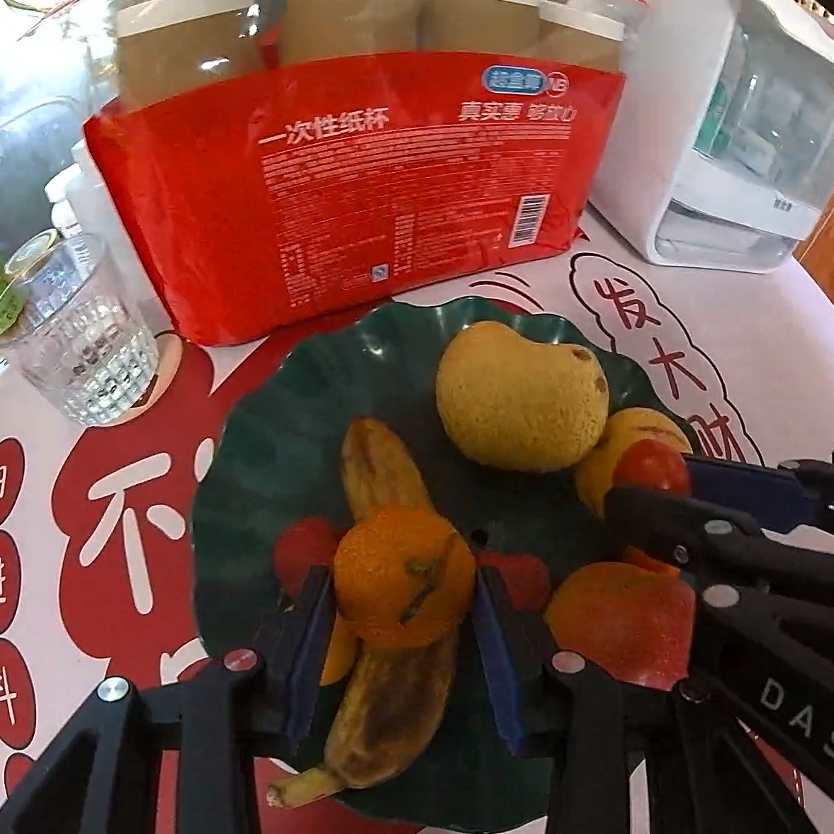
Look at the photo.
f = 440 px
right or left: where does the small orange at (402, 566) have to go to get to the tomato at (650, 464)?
right
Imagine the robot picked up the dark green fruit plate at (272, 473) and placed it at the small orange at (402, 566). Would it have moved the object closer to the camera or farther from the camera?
closer
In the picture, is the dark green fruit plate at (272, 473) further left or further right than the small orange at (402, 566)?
left
